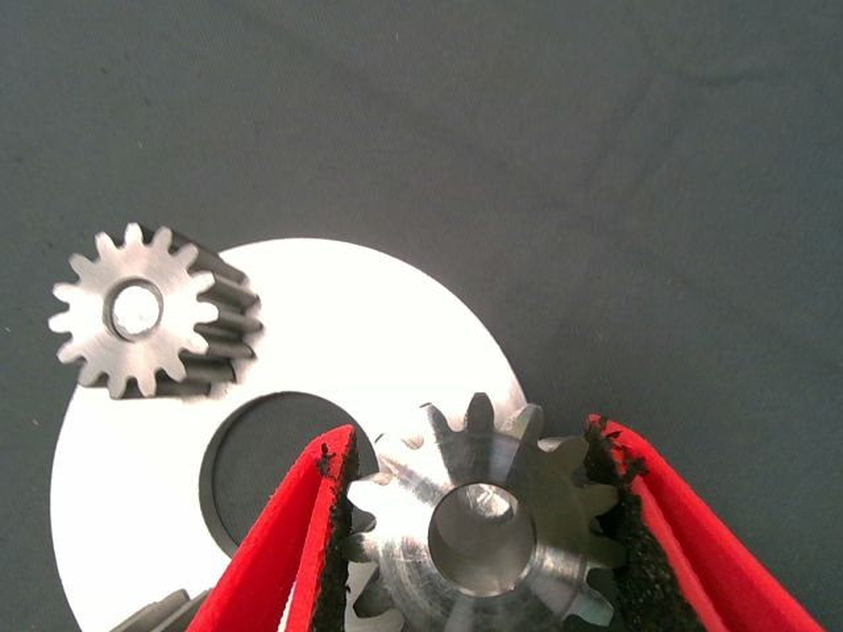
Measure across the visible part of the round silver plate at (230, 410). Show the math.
Real span ~ 12.9 cm
Endpoints: (51, 514), (445, 288)
Apparent span = sqrt((445 - 51)**2 + (514 - 288)**2) = 454 px
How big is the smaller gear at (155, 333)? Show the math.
Real span ~ 4.2 cm
Endpoints: (147, 229), (160, 393)
Apparent span = sqrt((160 - 147)**2 + (393 - 229)**2) = 165 px
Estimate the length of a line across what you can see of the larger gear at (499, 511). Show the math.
Real span ~ 3.7 cm
Endpoints: (371, 514), (605, 510)
Apparent span = sqrt((605 - 371)**2 + (514 - 510)**2) = 234 px
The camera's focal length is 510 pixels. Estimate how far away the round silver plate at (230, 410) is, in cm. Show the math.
Depth = focal length * real span / apparent span = 510 * 12.9 / 454 = 14.5 cm
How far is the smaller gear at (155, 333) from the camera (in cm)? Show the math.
Depth = focal length * real span / apparent span = 510 * 4.2 / 165 = 13.0 cm
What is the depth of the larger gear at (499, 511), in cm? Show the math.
Depth = focal length * real span / apparent span = 510 * 3.7 / 234 = 8.1 cm
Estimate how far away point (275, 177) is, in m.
0.162
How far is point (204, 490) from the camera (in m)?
0.143
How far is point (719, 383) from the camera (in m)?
0.147
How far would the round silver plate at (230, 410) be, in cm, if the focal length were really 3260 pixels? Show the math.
Depth = focal length * real span / apparent span = 3260 * 12.9 / 454 = 92.6 cm
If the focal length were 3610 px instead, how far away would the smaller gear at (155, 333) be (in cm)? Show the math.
Depth = focal length * real span / apparent span = 3610 * 4.2 / 165 = 91.9 cm
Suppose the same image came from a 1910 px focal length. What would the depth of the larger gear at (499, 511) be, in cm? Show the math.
Depth = focal length * real span / apparent span = 1910 * 3.7 / 234 = 30.2 cm
